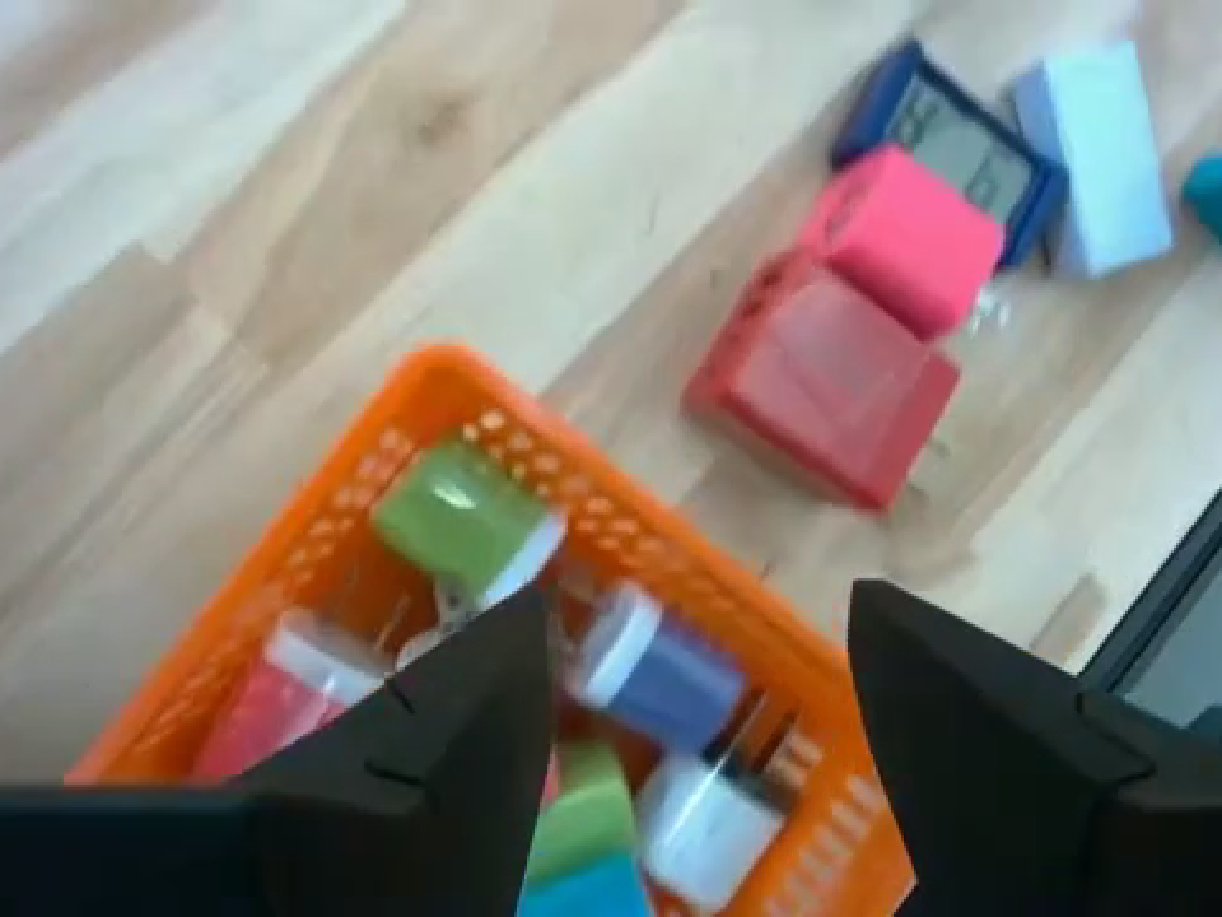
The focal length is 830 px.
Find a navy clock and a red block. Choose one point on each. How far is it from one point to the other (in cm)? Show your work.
Navy clock: at (915, 113), depth ≈ 21.6 cm
Red block: at (818, 378), depth ≈ 19.8 cm
Gap in the image plane ≈ 7.8 cm
Depth gap = 21.6 - 19.8 = 1.8 cm
Distance = √(gap in the image plane² + depth gap²) = √(7.8² + 1.8²) = 8.0 cm
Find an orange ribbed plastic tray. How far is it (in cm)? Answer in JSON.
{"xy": [836, 869], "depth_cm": 19.3}
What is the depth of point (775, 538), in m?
0.22
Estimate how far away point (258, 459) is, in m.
0.18
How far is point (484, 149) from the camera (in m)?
0.19
